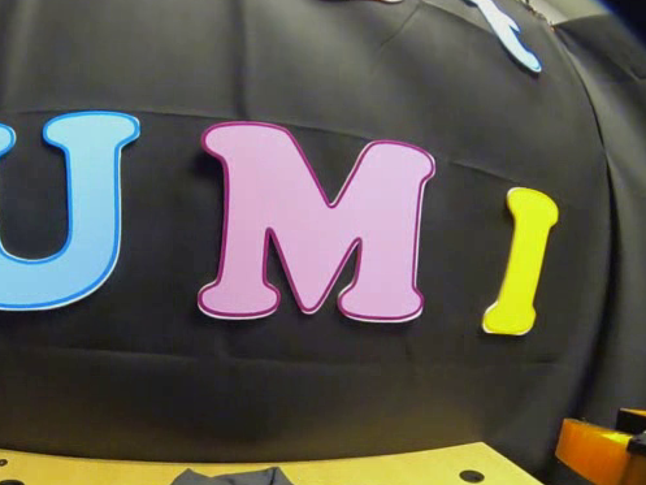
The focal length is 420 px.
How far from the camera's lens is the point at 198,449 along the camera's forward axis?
1.935ft

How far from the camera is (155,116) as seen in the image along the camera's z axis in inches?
20.49

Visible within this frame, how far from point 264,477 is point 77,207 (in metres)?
0.559

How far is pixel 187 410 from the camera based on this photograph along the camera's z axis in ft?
1.873

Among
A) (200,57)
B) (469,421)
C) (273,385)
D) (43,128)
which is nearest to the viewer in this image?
(43,128)

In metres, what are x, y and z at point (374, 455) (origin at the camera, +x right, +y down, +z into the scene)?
(0.137, 0.437, 0.713)

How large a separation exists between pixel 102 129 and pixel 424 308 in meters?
0.567

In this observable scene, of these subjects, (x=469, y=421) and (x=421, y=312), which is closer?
(x=421, y=312)

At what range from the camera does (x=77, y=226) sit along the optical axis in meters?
0.483

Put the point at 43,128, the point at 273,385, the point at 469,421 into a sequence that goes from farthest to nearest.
the point at 469,421 > the point at 273,385 > the point at 43,128

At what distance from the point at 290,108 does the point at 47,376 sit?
58.4 cm

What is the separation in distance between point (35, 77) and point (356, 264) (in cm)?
55.4

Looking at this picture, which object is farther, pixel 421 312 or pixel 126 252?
pixel 421 312

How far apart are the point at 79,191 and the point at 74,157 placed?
0.055 metres

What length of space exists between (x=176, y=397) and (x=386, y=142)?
1.806 ft

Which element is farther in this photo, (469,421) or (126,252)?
(469,421)

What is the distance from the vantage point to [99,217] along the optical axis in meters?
0.494

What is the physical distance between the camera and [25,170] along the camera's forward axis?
0.455 meters

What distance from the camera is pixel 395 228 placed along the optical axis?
63.7 cm

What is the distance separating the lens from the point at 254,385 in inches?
23.60

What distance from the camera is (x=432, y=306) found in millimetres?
679

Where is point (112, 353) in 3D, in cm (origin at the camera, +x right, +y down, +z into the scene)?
(-29.7, 17.8, 51.8)

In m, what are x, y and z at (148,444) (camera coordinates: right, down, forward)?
(-0.267, 0.377, 0.564)
